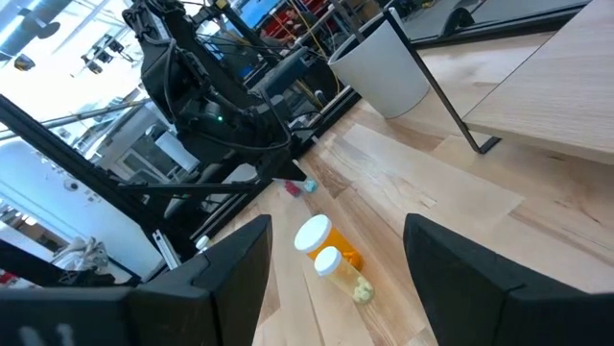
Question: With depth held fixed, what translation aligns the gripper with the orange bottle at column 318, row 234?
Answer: Adjust 0.3 cm left and 10.5 cm down.

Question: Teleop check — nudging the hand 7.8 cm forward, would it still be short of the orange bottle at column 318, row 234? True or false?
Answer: true

